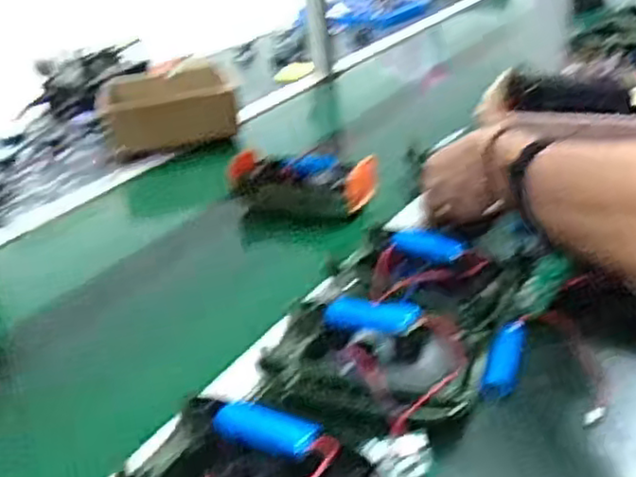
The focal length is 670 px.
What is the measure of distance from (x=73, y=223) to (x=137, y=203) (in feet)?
0.34

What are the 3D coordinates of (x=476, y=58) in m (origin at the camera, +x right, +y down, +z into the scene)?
(0.528, -0.601, 2.243)

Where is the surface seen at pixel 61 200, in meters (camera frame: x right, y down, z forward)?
(-0.346, -0.052, 0.911)

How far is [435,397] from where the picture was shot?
1.452 feet

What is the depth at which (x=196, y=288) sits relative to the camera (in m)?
0.82

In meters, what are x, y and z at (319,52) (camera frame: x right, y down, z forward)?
(0.003, -0.355, 1.284)

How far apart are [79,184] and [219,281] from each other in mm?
276

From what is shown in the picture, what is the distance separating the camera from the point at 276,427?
42.2cm

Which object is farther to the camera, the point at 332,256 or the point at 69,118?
the point at 69,118

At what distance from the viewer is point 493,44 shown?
2.23 meters

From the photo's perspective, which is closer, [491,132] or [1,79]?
[491,132]

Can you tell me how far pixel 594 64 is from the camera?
113.9 cm

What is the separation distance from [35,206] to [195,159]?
0.837ft

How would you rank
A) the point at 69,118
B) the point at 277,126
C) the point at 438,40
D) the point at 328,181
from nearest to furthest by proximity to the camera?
1. the point at 328,181
2. the point at 69,118
3. the point at 277,126
4. the point at 438,40

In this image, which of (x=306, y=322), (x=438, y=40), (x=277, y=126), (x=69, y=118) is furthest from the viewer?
(x=438, y=40)

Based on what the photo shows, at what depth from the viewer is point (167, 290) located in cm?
81.3

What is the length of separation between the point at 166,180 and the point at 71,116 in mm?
247

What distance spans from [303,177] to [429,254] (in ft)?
0.81

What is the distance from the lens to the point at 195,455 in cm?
41.2

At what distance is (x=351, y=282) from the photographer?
1.953ft

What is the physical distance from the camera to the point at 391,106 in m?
1.35

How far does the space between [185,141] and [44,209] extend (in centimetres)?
23.7

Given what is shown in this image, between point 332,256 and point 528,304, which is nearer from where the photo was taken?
point 528,304
